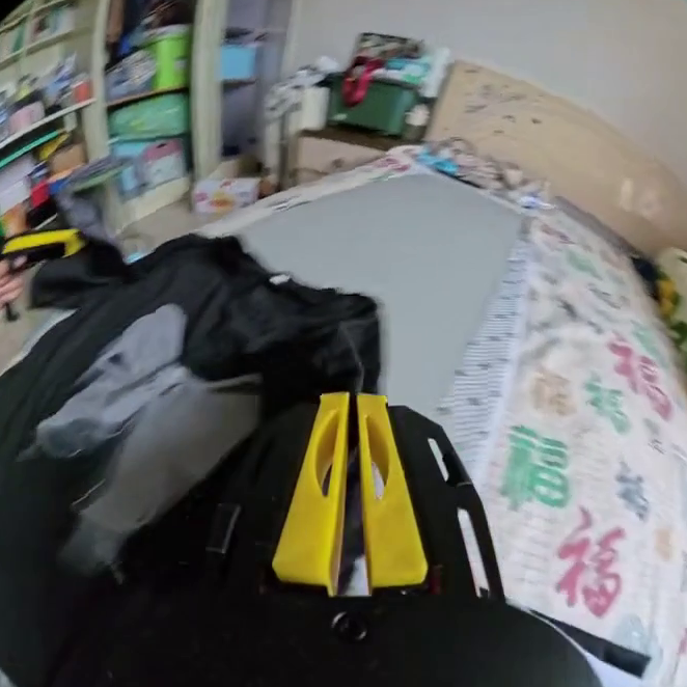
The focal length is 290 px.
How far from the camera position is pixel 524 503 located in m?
0.262

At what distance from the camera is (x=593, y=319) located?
0.567 metres

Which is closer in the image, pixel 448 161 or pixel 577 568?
pixel 577 568

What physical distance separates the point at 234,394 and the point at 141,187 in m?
2.195

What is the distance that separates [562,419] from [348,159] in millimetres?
1654

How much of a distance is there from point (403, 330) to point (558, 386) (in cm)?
27.4

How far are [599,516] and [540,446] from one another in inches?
5.31

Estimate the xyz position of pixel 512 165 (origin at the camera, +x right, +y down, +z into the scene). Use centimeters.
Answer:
(89.1, -101.9, 131.3)

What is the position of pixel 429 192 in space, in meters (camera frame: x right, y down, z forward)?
(0.296, -0.551, 0.969)

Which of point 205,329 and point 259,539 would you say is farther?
point 205,329

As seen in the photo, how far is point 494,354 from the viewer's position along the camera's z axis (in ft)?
1.350

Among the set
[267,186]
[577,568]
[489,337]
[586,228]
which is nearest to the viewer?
[577,568]

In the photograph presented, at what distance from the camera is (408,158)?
1312 millimetres

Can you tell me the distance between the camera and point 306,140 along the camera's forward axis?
1539 millimetres

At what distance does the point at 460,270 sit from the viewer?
1.874 feet

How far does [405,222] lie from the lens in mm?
710

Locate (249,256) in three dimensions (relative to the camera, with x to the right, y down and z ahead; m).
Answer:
(-0.162, -0.154, 0.493)

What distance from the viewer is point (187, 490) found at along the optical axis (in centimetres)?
24.0

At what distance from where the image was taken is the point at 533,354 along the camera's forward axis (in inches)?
17.00

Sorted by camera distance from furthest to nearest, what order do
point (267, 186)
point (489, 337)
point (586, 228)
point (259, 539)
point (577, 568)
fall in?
point (267, 186), point (586, 228), point (489, 337), point (577, 568), point (259, 539)

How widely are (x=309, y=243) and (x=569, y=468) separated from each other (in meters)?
0.587

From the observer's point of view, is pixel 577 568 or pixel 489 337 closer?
pixel 577 568

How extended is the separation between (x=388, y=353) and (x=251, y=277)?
0.817ft
